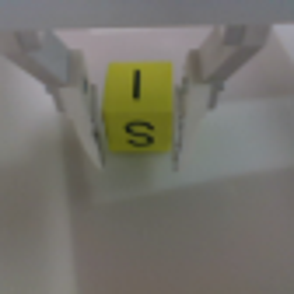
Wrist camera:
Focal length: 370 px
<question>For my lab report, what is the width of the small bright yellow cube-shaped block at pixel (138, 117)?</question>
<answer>About 0.031 meters.</answer>
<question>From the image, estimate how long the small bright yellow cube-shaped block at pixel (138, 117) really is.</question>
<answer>About 0.044 meters.</answer>
